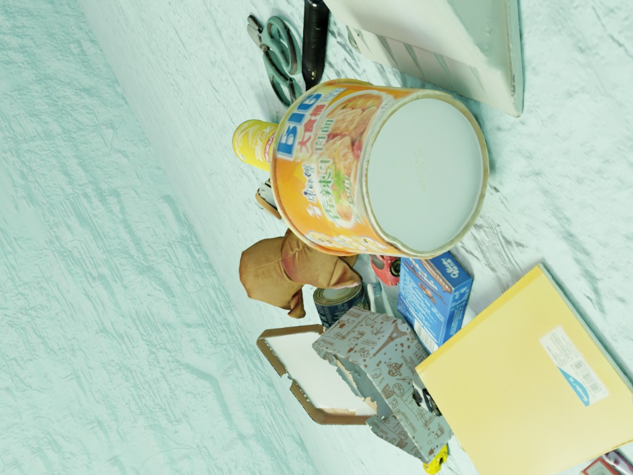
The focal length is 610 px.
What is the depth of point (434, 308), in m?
0.640
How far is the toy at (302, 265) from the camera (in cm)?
82.3
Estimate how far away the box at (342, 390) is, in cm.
81.0
